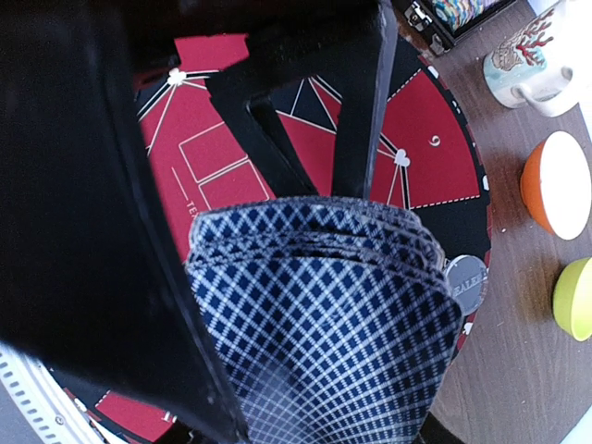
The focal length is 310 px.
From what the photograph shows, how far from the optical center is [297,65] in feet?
0.25

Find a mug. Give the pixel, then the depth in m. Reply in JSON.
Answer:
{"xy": [532, 55], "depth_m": 0.216}

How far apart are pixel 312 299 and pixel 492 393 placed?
0.40 meters

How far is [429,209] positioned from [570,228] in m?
0.18

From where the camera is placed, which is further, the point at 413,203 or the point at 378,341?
the point at 413,203

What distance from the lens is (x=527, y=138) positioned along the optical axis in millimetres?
307

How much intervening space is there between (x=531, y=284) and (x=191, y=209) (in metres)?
0.39

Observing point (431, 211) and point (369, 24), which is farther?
point (431, 211)

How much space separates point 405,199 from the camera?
269 millimetres

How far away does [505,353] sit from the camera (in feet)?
0.99

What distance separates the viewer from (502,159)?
297 millimetres

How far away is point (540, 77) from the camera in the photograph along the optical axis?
22.0 centimetres

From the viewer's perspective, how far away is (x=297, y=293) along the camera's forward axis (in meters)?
0.06

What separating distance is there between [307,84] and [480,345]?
1.065ft

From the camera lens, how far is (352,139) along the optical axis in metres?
0.08

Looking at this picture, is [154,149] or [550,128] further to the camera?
[550,128]

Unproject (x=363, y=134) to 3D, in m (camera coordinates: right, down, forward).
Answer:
(0.016, -0.022, 0.078)

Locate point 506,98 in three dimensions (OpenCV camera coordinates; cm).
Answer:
(23.3, -13.7, 28.5)

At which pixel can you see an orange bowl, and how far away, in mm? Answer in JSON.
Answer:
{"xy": [560, 185], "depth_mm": 254}
